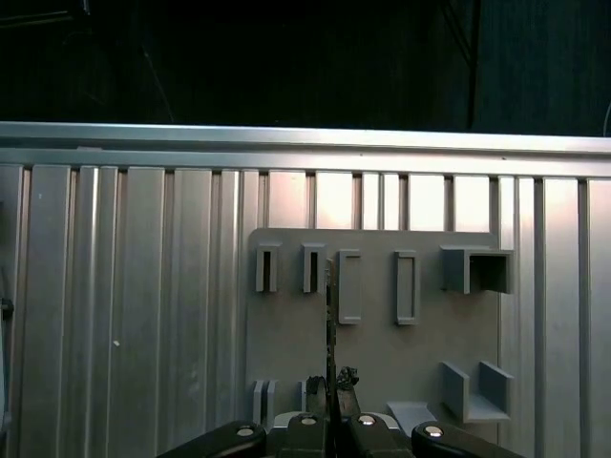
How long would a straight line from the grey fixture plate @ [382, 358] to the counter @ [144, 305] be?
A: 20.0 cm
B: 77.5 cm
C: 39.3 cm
A
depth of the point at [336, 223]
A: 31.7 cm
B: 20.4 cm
A
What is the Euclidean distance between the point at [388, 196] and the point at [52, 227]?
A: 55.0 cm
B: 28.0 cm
B
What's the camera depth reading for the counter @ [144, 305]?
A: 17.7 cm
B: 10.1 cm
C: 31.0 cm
C
